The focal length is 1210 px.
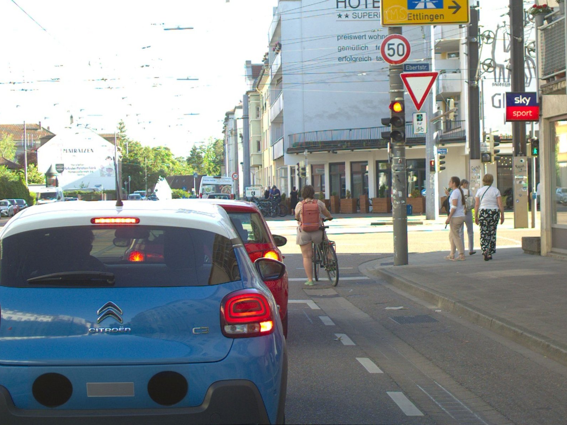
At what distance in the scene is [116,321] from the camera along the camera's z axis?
18.2ft

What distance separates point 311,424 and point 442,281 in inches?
423

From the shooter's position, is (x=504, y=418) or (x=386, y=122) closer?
(x=504, y=418)

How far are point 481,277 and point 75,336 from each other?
13.8m

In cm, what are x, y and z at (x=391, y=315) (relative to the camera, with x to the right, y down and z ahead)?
(136, 129, 1531)

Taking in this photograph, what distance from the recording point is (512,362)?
424 inches

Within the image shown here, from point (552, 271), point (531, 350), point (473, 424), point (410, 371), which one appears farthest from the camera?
point (552, 271)

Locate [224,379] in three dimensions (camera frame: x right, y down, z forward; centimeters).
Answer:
(-27, 76, 558)

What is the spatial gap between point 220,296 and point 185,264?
0.23m

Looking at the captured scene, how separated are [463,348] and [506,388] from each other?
2.31 m

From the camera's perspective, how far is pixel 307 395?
9298mm

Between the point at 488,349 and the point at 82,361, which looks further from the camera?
the point at 488,349

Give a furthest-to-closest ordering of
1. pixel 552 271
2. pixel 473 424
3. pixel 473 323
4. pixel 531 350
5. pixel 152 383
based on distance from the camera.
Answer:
pixel 552 271
pixel 473 323
pixel 531 350
pixel 473 424
pixel 152 383

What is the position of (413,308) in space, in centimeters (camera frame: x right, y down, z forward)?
(171, 126, 1600)

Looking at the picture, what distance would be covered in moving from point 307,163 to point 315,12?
9895 mm

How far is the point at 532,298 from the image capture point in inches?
603

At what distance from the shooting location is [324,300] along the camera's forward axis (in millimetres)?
17875

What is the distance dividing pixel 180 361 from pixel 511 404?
3.93 meters

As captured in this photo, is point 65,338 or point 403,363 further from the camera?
point 403,363

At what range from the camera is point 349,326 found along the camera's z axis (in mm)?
14390

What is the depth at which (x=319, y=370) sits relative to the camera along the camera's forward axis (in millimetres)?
10617

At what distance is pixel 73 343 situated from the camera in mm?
5586

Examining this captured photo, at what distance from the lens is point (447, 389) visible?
966cm
